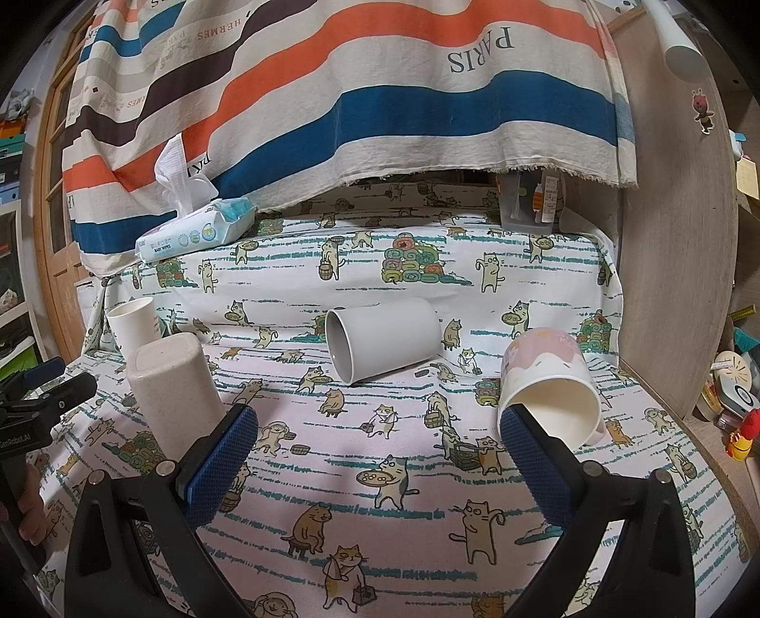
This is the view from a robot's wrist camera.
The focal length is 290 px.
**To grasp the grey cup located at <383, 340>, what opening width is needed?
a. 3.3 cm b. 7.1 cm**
b. 7.1 cm

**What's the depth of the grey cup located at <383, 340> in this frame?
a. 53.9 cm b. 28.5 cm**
b. 28.5 cm

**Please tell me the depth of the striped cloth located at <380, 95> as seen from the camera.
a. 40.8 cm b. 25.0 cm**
b. 25.0 cm

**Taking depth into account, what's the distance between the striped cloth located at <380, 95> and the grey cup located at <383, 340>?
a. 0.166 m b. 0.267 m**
b. 0.267 m

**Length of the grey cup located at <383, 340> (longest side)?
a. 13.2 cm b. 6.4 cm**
a. 13.2 cm

